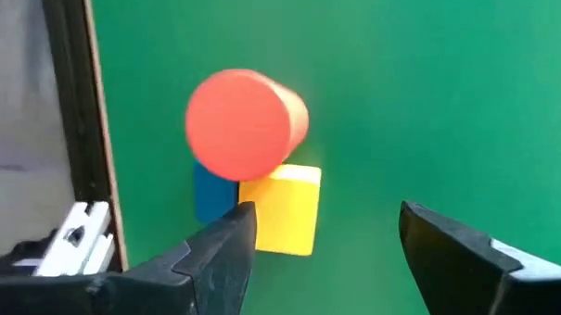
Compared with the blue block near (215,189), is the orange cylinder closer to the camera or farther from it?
Closer.

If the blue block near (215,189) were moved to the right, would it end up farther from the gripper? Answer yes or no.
No.

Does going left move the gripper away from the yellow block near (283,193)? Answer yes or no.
No.

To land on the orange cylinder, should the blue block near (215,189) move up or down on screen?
Up.

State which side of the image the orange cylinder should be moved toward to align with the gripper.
Right.

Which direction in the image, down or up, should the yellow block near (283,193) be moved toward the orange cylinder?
Up.

